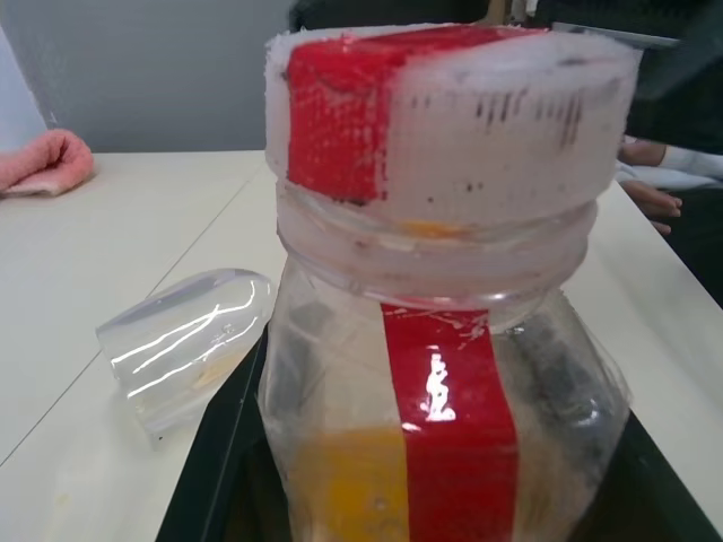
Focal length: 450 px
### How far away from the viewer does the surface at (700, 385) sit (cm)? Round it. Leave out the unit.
24

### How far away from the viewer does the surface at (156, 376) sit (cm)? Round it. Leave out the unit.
21

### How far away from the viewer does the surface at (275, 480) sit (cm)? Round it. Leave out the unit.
6

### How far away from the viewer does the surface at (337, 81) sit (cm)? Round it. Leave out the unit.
6

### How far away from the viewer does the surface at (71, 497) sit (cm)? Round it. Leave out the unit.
21

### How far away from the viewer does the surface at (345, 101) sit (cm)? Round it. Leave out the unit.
6

